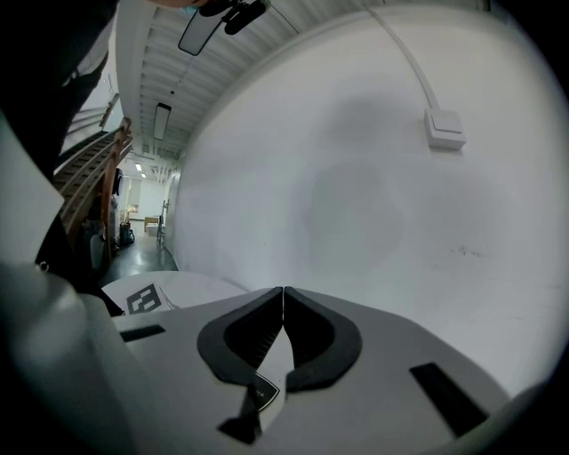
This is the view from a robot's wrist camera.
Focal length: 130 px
how far between the surface at <191, 131> and the plain white wall at <356, 195>
I need it in cm.
Answer: 332.6 centimetres
In this image, is the plain white wall at <356, 195> over 50 centimetres away from the camera? (Y/N)
Answer: N
Depth of the surface at <326, 233> from the viewer? I need it in cm.
Answer: 34.9 centimetres
Is the surface at <318, 199> located more distant from the camera compared to the surface at <188, 149>? (Y/N)
Answer: N
Ranking the surface at <380, 229> and the surface at <206, 155> by distance from the camera, which comes out farther?
Answer: The surface at <206, 155>
How far does the surface at <191, 131> lie from the point of view of this shot? I need it in cm.
Answer: 211.6 centimetres
